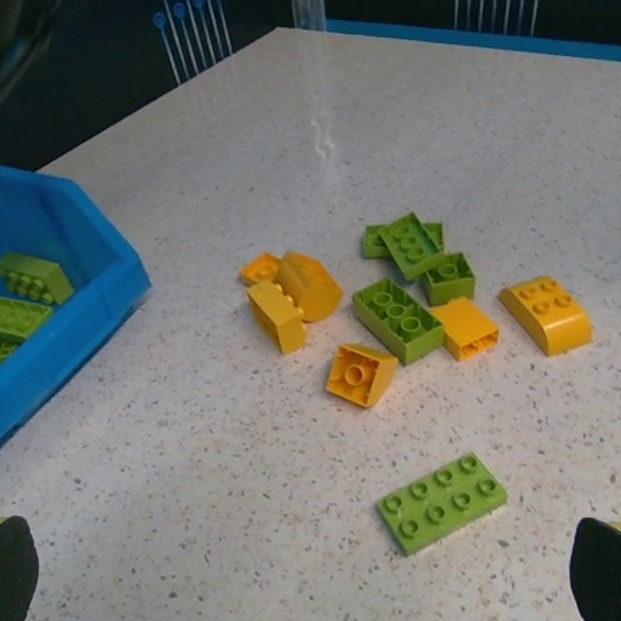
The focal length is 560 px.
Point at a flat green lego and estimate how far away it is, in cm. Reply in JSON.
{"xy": [442, 502], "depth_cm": 29.9}
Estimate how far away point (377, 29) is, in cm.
85.5
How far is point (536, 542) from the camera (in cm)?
28.5
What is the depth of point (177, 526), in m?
0.323
